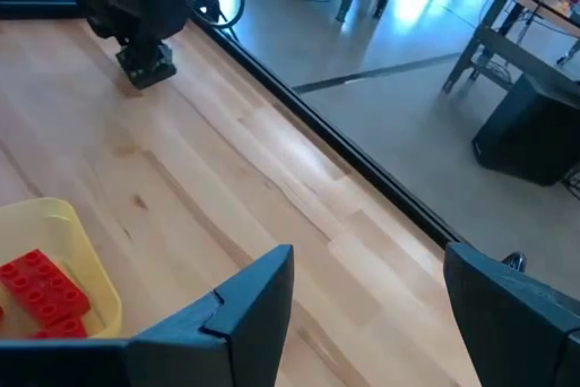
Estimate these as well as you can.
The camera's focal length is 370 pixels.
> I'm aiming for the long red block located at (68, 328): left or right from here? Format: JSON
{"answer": "left"}
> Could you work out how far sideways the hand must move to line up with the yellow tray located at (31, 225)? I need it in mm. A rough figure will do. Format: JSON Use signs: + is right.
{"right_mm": -255}
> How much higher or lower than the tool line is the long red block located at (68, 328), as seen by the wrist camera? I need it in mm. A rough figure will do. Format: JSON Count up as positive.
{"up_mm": -124}
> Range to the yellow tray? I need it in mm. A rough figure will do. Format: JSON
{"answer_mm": 286}
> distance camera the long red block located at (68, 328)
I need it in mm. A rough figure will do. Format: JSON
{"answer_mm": 267}
